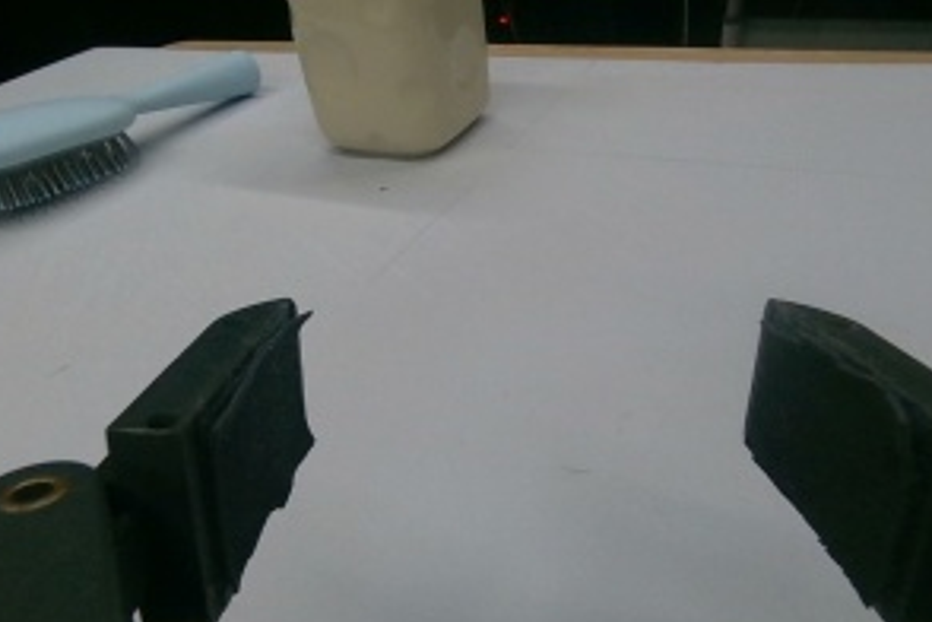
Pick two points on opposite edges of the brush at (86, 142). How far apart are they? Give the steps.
True span ≈ 4.3 cm
Edge pixels: (76, 101), (96, 181)
Apparent span = √((96 - 76)² + (181 - 101)²) = 82 px
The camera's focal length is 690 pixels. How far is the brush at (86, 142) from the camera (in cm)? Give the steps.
Depth = focal length × true span / apparent span = 690 × 4.3 / 82 = 36.2 cm
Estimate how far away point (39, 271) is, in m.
0.31
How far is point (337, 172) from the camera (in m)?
0.36
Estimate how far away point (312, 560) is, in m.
0.17
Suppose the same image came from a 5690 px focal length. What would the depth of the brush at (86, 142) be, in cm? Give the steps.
Depth = focal length × true span / apparent span = 5690 × 4.3 / 82 = 298.4 cm
